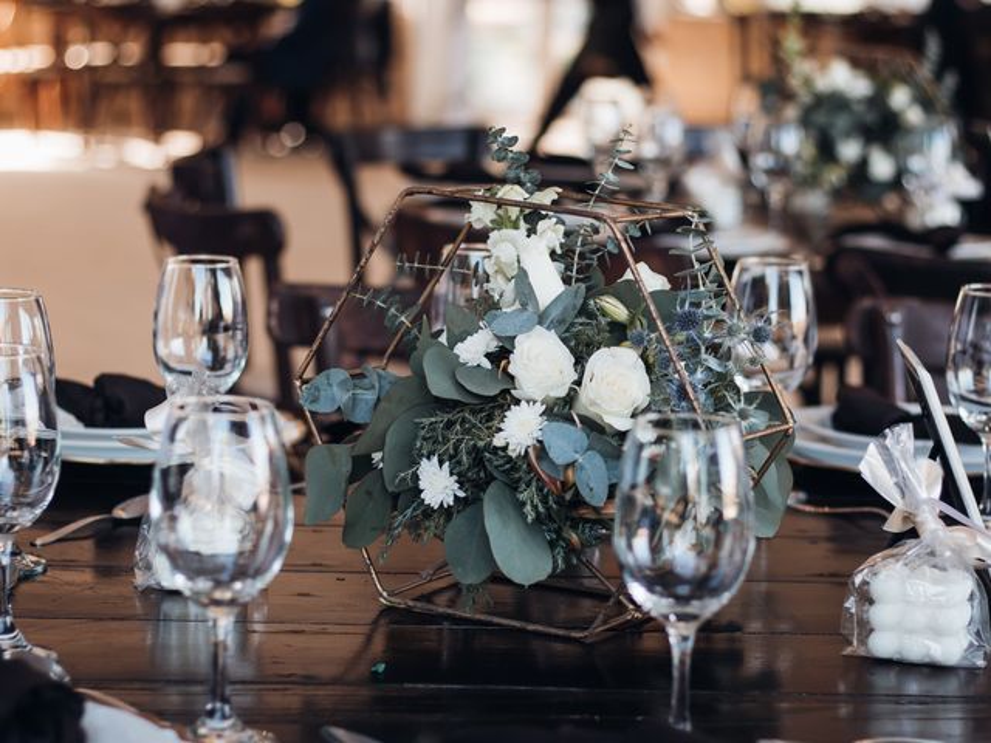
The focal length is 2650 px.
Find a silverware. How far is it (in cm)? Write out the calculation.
Pixel: (93, 520)
Endpoints: (31, 544), (147, 502)
Span in the image = sqrt((147 - 31)^2 + (544 - 502)^2) = 123 px
Physical span ≈ 9.1 cm
Distance = focal length * physical span / span in the image = 2650 * 9.1 / 123 = 196.1 cm
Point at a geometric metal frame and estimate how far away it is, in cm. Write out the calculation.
Pixel: (615, 223)
Endpoints: (522, 627), (564, 191)
Span in the image = sqrt((564 - 522)^2 + (627 - 191)^2) = 438 px
Physical span ≈ 28.9 cm
Distance = focal length * physical span / span in the image = 2650 * 28.9 / 438 = 174.9 cm
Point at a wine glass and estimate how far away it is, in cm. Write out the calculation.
Pixel: (220, 523)
Endpoints: (220, 397), (223, 740)
Span in the image = sqrt((223 - 220)^2 + (740 - 397)^2) = 343 px
Physical span ≈ 18.7 cm
Distance = focal length * physical span / span in the image = 2650 * 18.7 / 343 = 144.5 cm
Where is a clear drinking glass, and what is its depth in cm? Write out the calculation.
Pixel: (682, 528)
Endpoints: (678, 726), (685, 417)
Span in the image = sqrt((685 - 678)^2 + (726 - 417)^2) = 309 px
Physical span ≈ 16.6 cm
Distance = focal length * physical span / span in the image = 2650 * 16.6 / 309 = 142.4 cm
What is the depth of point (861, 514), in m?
2.081
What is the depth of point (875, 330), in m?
2.670
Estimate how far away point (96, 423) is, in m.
2.122
